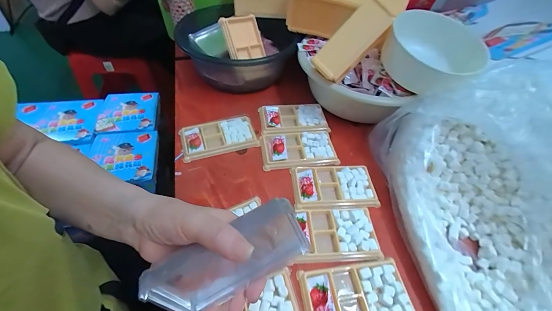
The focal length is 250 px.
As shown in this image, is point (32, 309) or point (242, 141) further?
point (242, 141)

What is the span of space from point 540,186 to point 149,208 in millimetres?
488

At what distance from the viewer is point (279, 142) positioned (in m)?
0.469

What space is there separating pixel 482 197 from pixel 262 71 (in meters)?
0.444

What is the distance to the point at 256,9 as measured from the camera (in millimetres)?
585

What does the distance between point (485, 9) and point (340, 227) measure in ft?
2.564

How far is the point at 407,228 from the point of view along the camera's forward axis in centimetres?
36.5

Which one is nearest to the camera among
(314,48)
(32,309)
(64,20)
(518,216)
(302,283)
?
(32,309)

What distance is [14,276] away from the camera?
201mm

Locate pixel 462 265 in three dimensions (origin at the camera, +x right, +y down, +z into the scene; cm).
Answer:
(25.1, 14.8, 34.1)

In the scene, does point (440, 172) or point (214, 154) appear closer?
point (440, 172)

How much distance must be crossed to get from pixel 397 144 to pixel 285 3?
370mm

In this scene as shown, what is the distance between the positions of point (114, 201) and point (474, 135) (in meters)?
0.487

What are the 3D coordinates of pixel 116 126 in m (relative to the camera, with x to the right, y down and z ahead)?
(-0.420, -0.077, 0.667)

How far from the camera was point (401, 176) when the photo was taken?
0.395m

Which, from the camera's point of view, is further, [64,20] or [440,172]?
[64,20]

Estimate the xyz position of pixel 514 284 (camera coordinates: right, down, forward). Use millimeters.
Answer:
(303, 163, 323)

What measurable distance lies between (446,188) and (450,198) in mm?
17

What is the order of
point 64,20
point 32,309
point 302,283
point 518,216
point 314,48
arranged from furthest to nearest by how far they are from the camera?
point 64,20, point 314,48, point 518,216, point 302,283, point 32,309

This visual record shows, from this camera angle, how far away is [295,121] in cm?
52.8

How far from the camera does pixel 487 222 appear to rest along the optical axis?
38.6 cm

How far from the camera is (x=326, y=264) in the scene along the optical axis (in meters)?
0.347

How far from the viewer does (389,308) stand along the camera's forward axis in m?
0.314
